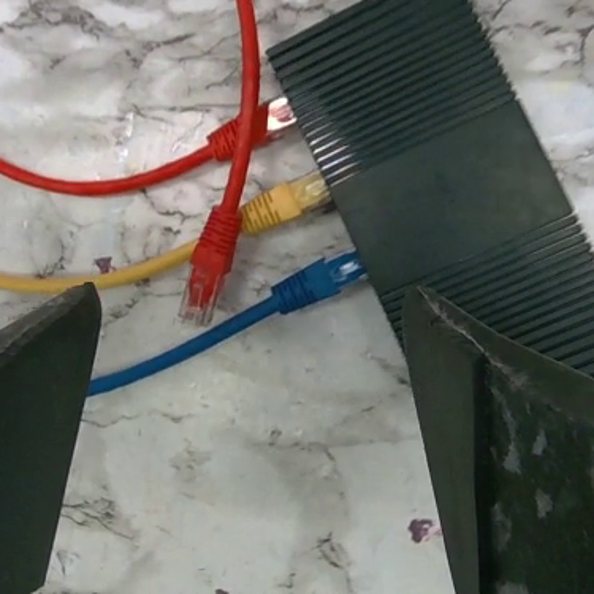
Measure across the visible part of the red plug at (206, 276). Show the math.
True span ≈ 4.2 cm
Endpoints: (193, 322), (226, 213)
Span in the image = √((226 − 193)² + (322 − 213)²) = 114 px
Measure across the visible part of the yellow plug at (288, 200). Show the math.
True span ≈ 3.2 cm
Endpoints: (242, 222), (326, 183)
Span in the image = √((326 − 242)² + (222 − 183)²) = 93 px
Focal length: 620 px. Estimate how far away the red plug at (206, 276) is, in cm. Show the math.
Depth = focal length × true span / span in the image = 620 × 4.2 / 114 = 22.8 cm
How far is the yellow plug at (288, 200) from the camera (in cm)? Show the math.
Depth = focal length × true span / span in the image = 620 × 3.2 / 93 = 21.3 cm
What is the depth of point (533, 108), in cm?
21.3
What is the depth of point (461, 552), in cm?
10.5
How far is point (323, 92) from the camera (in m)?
0.20
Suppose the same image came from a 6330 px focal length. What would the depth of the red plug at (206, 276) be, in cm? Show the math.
Depth = focal length × true span / span in the image = 6330 × 4.2 / 114 = 233.2 cm
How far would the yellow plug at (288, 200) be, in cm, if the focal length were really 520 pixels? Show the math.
Depth = focal length × true span / span in the image = 520 × 3.2 / 93 = 17.9 cm
